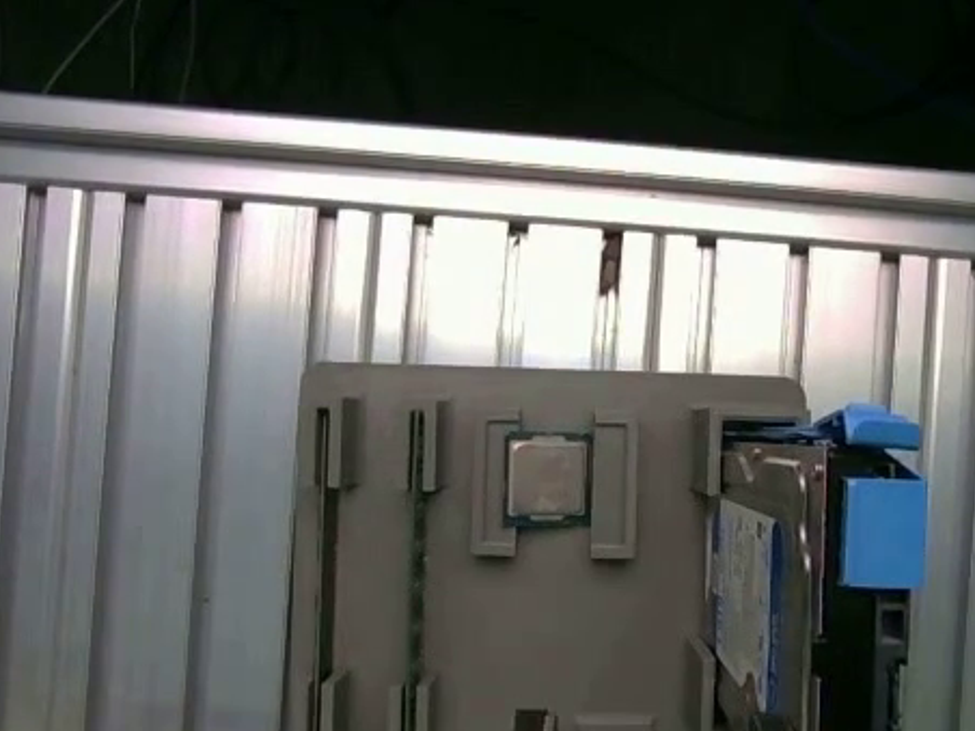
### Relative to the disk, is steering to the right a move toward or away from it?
toward

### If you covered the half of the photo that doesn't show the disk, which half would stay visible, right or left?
right

